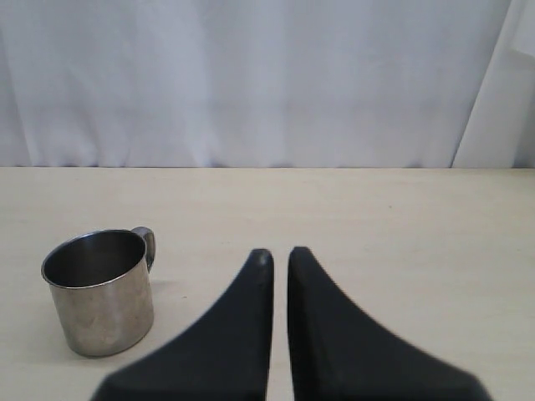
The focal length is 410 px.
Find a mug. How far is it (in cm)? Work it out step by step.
Position in the image: (95, 273)
Endpoints: (96, 231), (105, 355)
Size in the image = √((105 − 96)² + (355 − 231)²) = 124 px
Physical size ≈ 11.1 cm
Depth = focal length × physical size ÷ size in the image = 410 × 11.1 ÷ 124 = 36.7 cm
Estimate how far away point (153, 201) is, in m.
0.62
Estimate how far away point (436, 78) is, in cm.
65.4
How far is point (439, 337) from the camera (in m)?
0.38
